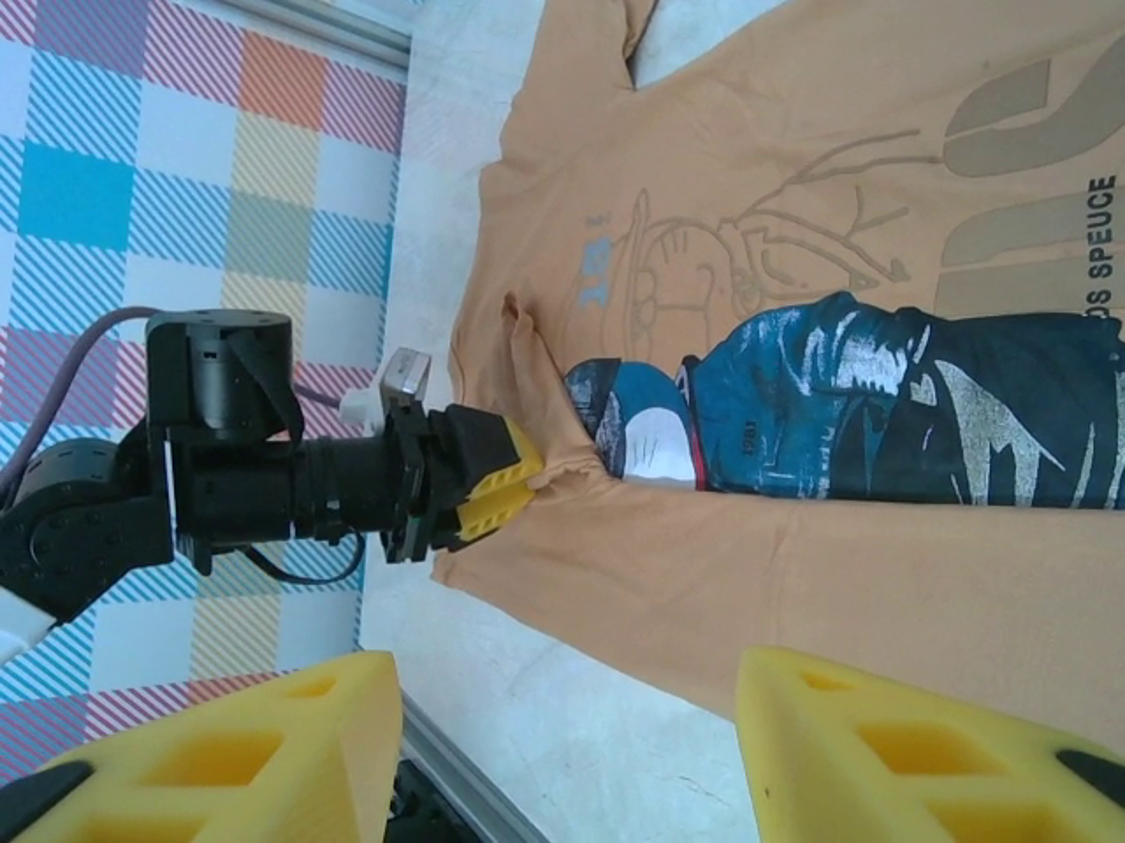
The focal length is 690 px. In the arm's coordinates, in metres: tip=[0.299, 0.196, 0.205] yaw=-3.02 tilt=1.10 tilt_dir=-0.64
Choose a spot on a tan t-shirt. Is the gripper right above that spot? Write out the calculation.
Tan t-shirt: at (904, 153)
Spot straight below the gripper: (1112, 615)
Offset right in the image ~ -0.040 m
Offset up in the image ~ 0.170 m
Image right, in the arm's axes = (cos(yaw), sin(yaw)) = (cos(-3.02), sin(-3.02)) = (-0.993, -0.121)
Image up, in the arm's axes = (-sin(yaw), cos(yaw)) = (0.121, -0.993)
Move = offset right * image right + offset up * image up = -0.040 * (-0.993, -0.121) + 0.170 * (0.121, -0.993) = (0.060, -0.164) m
Target = tip + move = (0.299, 0.196) + (0.060, -0.164) = (0.359, 0.032) m
Length of the move = sqrt(0.060**2 + (-0.164)**2) = 0.175 m
Lined up (within 0.02 m)? 0.175 >= 0.02, so no
